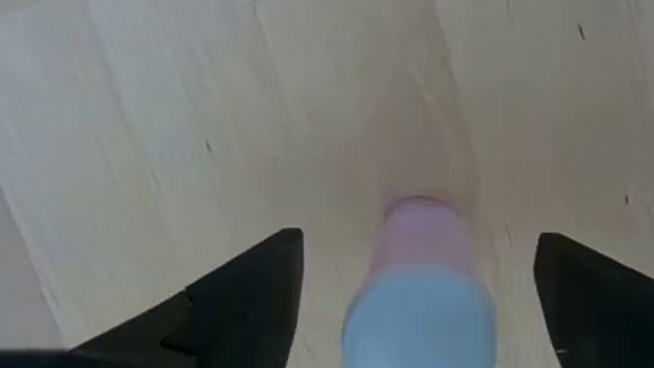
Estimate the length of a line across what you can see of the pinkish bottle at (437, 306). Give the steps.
Real span ≈ 2.4 cm
Opposite edges: (350, 306), (494, 306)
Span in pixels = 494 − 350 = 144 px
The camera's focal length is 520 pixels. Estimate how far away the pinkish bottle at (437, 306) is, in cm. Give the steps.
Distance = focal length × real span ÷ span in pixels = 520 × 2.4 ÷ 144 = 8.7 cm
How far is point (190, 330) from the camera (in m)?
0.06
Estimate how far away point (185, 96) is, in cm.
14.6
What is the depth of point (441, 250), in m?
0.10
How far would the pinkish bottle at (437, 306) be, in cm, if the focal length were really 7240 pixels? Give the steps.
Distance = focal length × real span ÷ span in pixels = 7240 × 2.4 ÷ 144 = 120.7 cm
